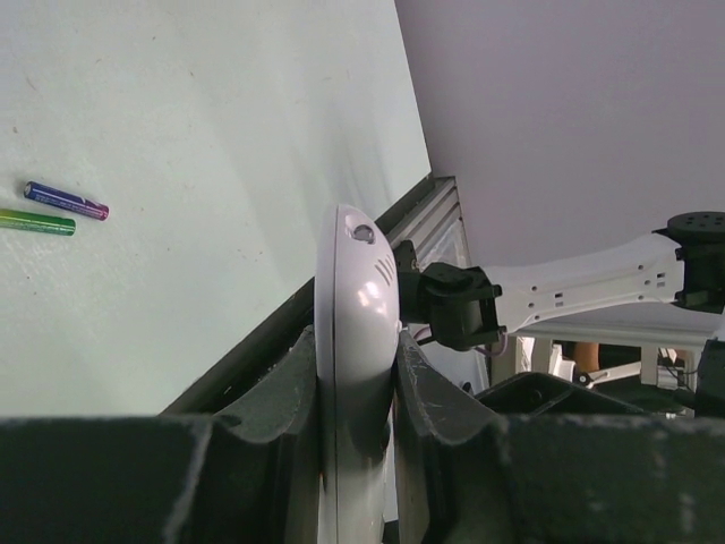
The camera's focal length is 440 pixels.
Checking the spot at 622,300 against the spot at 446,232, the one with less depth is the spot at 622,300.
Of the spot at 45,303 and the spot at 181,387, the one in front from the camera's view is the spot at 45,303.
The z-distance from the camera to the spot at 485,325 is forty-seven centimetres.
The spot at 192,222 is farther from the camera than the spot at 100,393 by six centimetres.
